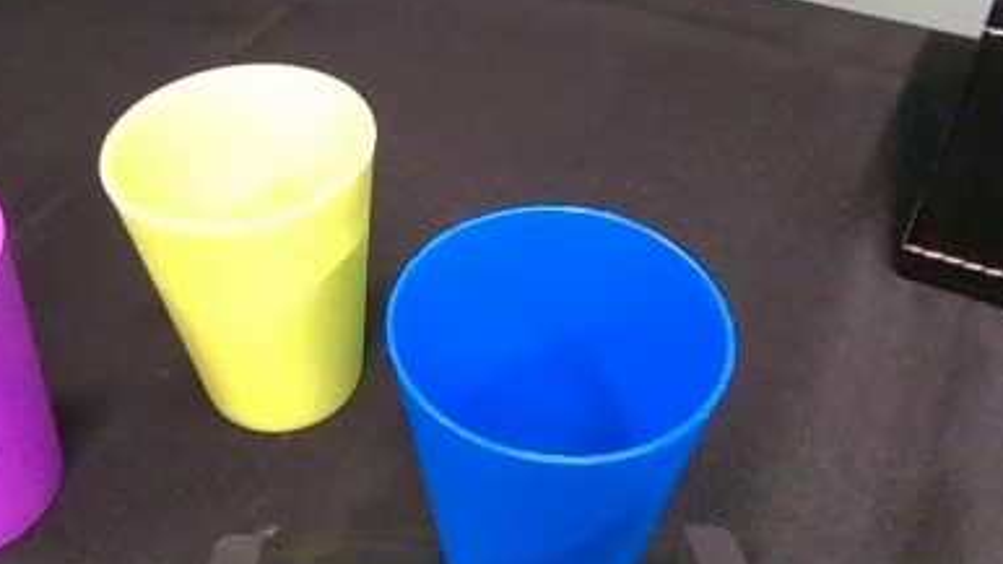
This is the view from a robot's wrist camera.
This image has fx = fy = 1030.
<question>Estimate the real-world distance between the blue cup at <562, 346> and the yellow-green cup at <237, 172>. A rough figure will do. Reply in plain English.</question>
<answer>~4 inches</answer>
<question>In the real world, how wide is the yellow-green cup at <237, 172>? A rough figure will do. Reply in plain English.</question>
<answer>About 2 inches across.</answer>
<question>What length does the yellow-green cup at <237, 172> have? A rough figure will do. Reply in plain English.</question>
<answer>That's around 4 inches.</answer>
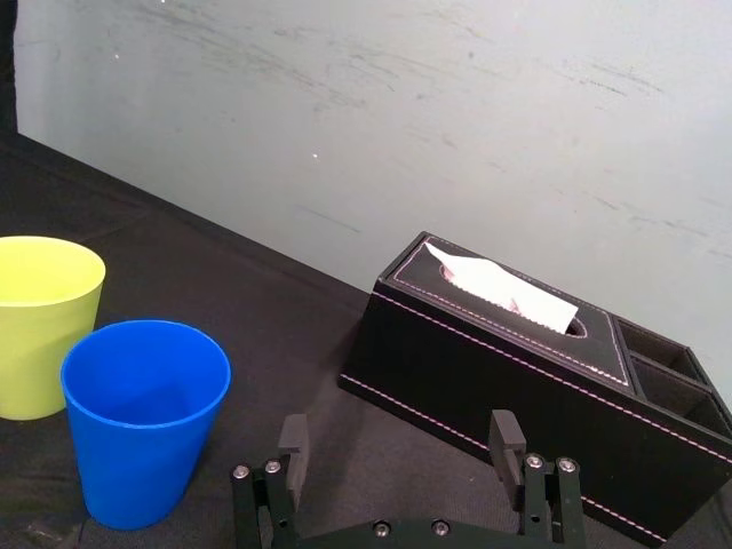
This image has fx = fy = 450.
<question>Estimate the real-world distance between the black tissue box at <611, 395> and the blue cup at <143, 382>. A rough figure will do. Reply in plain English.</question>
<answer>~10 inches</answer>
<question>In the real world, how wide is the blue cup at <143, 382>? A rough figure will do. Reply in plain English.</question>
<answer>About 2 inches across.</answer>
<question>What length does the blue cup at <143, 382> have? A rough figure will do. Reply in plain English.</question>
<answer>That's around 4 inches.</answer>
